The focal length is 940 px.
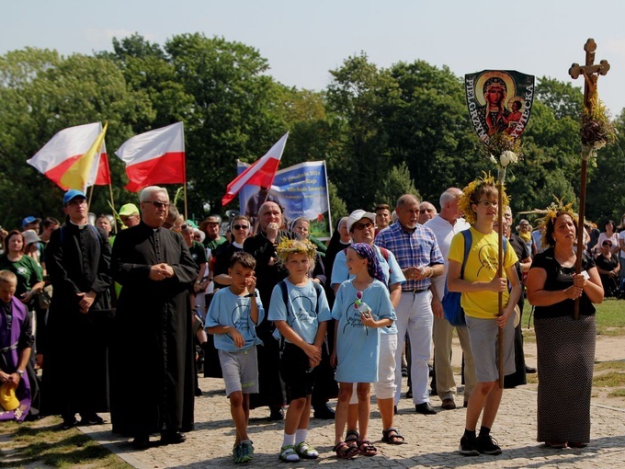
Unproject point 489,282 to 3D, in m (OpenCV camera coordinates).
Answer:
(1.34, 0.37, 7.15)

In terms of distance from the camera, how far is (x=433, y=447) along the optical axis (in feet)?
25.1

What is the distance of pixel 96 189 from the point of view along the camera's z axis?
5317 cm

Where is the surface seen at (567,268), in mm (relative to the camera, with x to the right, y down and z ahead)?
(1986, 268, 7354)

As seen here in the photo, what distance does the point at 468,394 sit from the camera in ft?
30.7

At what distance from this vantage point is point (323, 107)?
65444mm

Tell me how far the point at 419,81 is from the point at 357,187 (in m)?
7.58

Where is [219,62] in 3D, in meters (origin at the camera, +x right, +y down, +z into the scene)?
(-5.65, -10.38, 57.06)

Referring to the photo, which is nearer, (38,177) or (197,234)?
(197,234)

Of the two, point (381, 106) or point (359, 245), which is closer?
point (359, 245)

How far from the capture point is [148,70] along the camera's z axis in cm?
5721

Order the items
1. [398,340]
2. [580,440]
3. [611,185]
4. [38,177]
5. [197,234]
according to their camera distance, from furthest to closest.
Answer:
[611,185], [38,177], [197,234], [398,340], [580,440]

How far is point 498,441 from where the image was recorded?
304 inches

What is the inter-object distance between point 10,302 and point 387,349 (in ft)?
15.0

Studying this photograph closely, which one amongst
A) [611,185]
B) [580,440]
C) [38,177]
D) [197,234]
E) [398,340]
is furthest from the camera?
[611,185]

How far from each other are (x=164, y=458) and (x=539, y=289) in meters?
3.33

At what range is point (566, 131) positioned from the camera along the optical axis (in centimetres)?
6525

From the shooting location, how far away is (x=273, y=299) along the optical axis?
24.7ft

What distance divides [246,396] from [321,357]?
0.76 metres

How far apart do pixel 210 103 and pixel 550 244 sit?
167 feet

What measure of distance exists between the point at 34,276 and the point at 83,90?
145 feet

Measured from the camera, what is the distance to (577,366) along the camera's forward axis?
23.9ft
